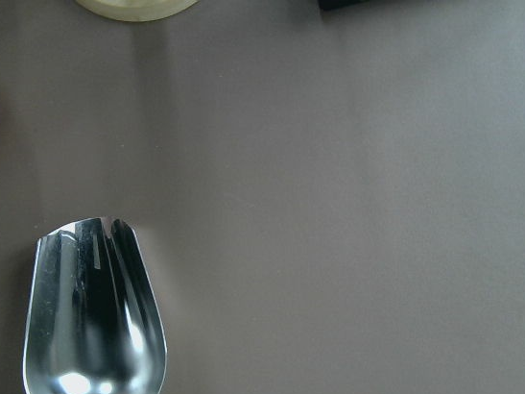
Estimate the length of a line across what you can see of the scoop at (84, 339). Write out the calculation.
True size: about 9.4 cm
Endpoints: (24, 339), (165, 339)
Apparent size = 165 - 24 = 141 px
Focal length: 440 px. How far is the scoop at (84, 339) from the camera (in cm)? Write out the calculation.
Depth = focal length * true size / apparent size = 440 * 9.4 / 141 = 29.3 cm
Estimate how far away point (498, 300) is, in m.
0.32
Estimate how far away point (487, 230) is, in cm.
31.9
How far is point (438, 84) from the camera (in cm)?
32.0
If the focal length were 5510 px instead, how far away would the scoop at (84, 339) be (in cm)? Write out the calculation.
Depth = focal length * true size / apparent size = 5510 * 9.4 / 141 = 367.3 cm
